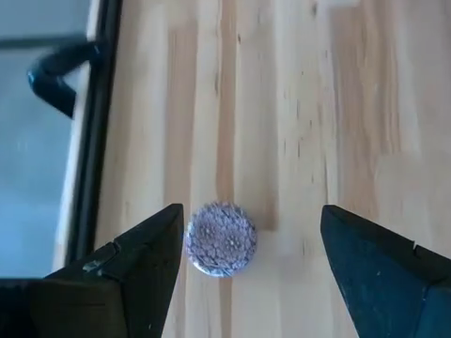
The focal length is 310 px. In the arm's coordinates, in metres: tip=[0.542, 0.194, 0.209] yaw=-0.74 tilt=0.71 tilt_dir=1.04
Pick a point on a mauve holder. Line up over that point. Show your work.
Mauve holder: at (221, 238)
Spot straight below the gripper: (274, 258)
Offset right in the image ≈ -0.042 m
Offset up in the image ≈ 0.013 m
Image right, in the arm's axes = (cos(yaw), sin(yaw)) = (cos(-0.74), sin(-0.74)) = (0.738, -0.674)
Image up, in the arm's axes = (-sin(yaw), cos(yaw)) = (0.674, 0.738)
Move = offset right × image right + offset up × image up = -0.042 × (0.738, -0.674) + 0.013 × (0.674, 0.738) = (-0.022, 0.038) m
New position = tip + move = (0.542, 0.194) + (-0.022, 0.038) = (0.520, 0.232) m
Length of the move = √((-0.022)² + 0.038²) = 0.044 m
Lined up to begin with (within 0.02 m)? 0.044 ≥ 0.02, so no
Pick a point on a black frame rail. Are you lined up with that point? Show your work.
Black frame rail: at (94, 131)
Spot straight below the gripper: (274, 258)
Offset right in the image ≈ -0.184 m
Offset up in the image ≈ 0.131 m
Image right, in the arm's axes = (cos(yaw), sin(yaw)) = (cos(-0.74), sin(-0.74)) = (0.738, -0.674)
Image up, in the arm's axes = (-sin(yaw), cos(yaw)) = (0.674, 0.738)
Move = offset right × image right + offset up × image up = -0.184 × (0.738, -0.674) + 0.131 × (0.674, 0.738) = (-0.047, 0.221) m
New position = tip + move = (0.542, 0.194) + (-0.047, 0.221) = (0.495, 0.415) m
Length of the move = √((-0.047)² + 0.221²) = 0.226 m
Lined up (within 0.02 m)? 0.226 ≥ 0.02, so no
